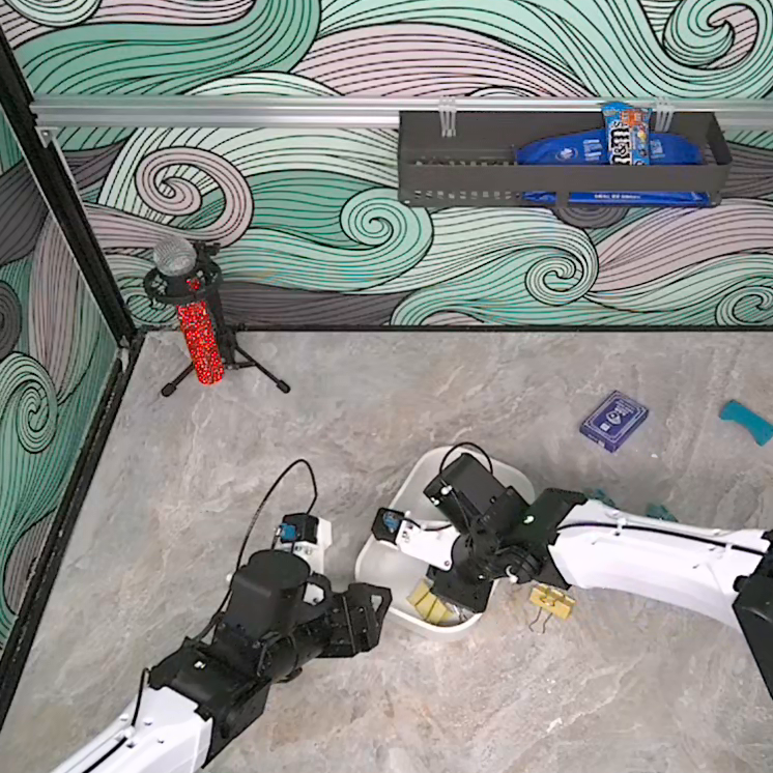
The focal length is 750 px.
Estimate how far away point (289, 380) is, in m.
1.17
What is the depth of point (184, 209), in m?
1.11
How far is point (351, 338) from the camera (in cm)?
123.6
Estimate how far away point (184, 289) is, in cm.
96.1
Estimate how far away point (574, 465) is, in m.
1.07
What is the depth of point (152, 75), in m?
0.96
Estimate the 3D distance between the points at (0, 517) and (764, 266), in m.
1.15
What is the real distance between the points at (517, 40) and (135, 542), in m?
0.80
